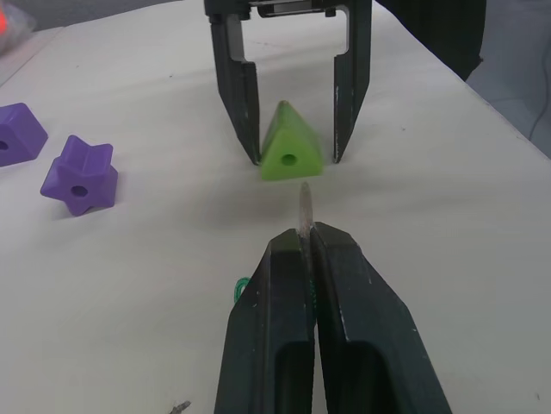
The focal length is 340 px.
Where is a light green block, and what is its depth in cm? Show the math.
Position in the image: (291, 154)
Endpoints: (292, 107), (292, 178)
Apparent size = 178 - 107 = 71 px
Real size ≈ 3.8 cm
Depth = focal length × real size / apparent size = 340 × 3.8 / 71 = 18.2 cm
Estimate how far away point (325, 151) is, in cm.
18.3
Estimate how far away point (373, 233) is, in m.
0.14
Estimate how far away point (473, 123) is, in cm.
18.1
